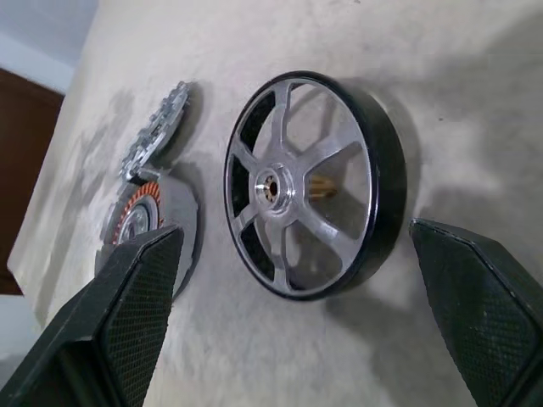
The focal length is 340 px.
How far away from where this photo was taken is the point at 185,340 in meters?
0.200

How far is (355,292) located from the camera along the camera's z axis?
0.419 ft

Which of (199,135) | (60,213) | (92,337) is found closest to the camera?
(92,337)

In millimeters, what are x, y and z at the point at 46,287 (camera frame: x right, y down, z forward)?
(-300, 112, 448)

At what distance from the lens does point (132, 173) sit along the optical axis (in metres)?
0.252

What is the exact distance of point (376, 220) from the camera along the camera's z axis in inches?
4.00

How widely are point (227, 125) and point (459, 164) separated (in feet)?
0.490

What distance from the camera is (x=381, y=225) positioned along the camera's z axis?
10.4cm

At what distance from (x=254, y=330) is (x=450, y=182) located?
109 mm

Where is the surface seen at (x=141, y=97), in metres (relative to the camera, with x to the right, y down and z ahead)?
(-0.142, -0.119, 0.371)

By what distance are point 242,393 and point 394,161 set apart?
0.423 ft

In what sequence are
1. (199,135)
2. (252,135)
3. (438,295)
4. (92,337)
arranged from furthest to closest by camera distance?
(199,135) → (252,135) → (438,295) → (92,337)

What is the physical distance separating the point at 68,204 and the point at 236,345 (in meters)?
0.423

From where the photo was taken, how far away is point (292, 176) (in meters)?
0.118

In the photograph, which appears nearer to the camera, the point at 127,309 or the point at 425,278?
the point at 127,309

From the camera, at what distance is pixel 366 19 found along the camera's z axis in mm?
157

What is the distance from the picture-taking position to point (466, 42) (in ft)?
0.395

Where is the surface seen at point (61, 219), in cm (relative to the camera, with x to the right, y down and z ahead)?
(-30.4, 2.1, 48.8)

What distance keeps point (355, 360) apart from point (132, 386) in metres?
0.084

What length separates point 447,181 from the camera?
0.370ft

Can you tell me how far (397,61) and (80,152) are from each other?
0.520 m

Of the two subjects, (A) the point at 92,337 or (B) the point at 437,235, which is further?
(B) the point at 437,235

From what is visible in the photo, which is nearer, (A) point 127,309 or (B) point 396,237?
(A) point 127,309
